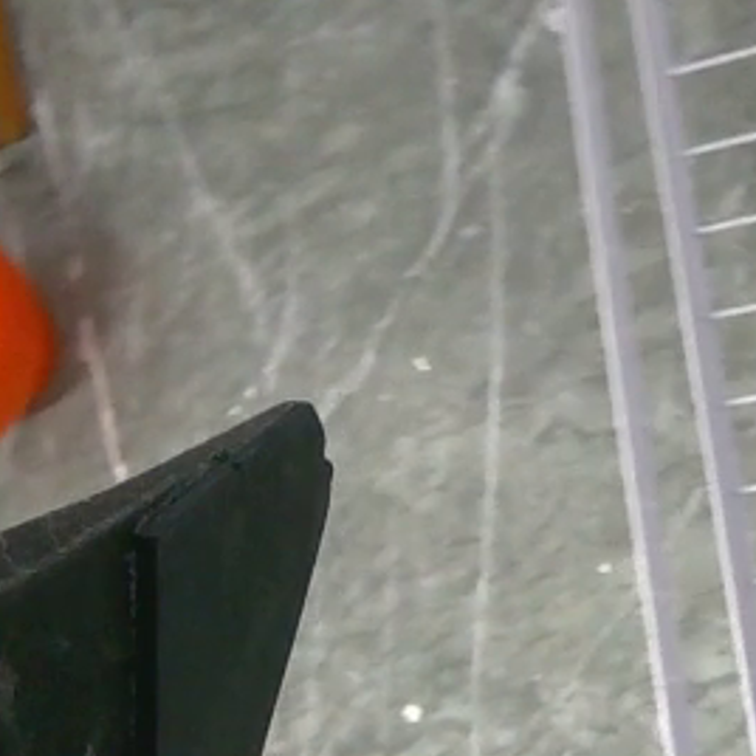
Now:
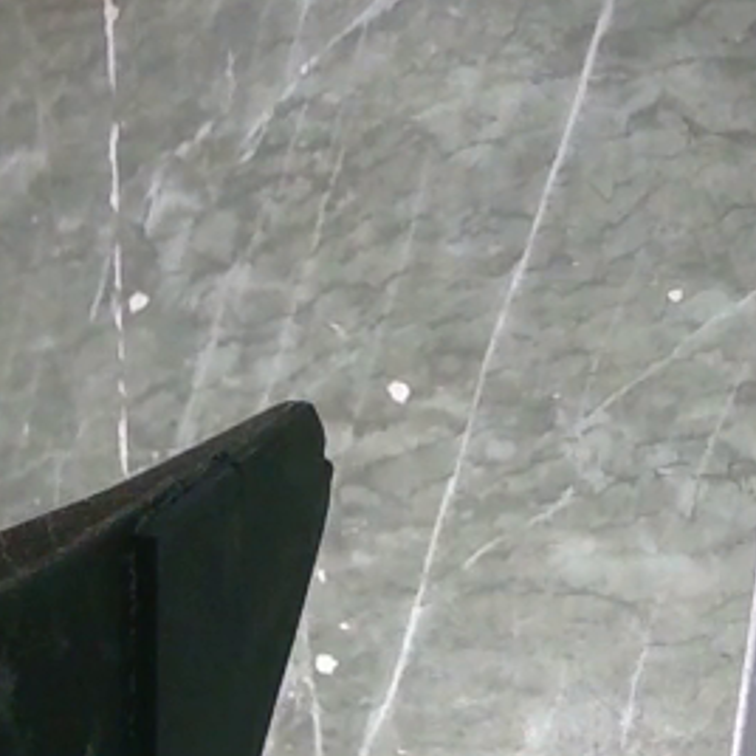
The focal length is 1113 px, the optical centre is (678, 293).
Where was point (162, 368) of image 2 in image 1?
hidden
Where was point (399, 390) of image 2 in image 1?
[412, 712]
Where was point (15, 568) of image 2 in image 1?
on the gripper
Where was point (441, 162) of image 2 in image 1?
[402, 515]
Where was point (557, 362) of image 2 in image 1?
[530, 650]
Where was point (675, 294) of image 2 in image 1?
[604, 567]
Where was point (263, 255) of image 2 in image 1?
hidden
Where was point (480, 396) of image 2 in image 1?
[478, 696]
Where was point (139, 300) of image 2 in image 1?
hidden
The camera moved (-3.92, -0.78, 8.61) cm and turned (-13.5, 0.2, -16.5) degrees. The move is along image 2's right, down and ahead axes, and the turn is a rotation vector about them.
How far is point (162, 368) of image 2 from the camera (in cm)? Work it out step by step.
In image 1: hidden, so can't triangulate
Estimated depth ≈ 38.3 cm
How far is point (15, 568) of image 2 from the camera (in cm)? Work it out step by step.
In image 1: it moves with the camera, so can't triangulate
Estimated depth ≈ 8.4 cm
